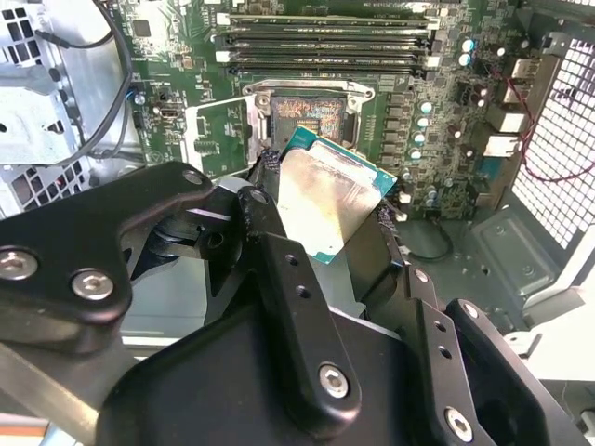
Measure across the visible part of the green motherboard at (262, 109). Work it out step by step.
True size ≈ 28.1 cm
Edges: (134, 109), (486, 109)
Apparent size = 486 − 134 = 352 px
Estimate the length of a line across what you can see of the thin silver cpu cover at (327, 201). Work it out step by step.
True size ≈ 3.8 cm
Edges: (281, 173), (362, 222)
Apparent size = √((362 − 281)² + (222 − 173)²) = 95 px
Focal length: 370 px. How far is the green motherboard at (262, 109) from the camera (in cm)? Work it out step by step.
Depth = focal length × true size / apparent size = 370 × 28.1 / 352 = 29.5 cm
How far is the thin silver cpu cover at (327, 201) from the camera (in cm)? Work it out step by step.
Depth = focal length × true size / apparent size = 370 × 3.8 / 95 = 14.8 cm
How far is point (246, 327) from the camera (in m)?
0.073
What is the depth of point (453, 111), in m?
0.293
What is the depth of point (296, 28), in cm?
25.8
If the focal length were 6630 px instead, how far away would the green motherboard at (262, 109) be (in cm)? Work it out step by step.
Depth = focal length × true size / apparent size = 6630 × 28.1 / 352 = 529.3 cm
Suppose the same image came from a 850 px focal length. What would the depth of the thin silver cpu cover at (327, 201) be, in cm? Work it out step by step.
Depth = focal length × true size / apparent size = 850 × 3.8 / 95 = 34.0 cm
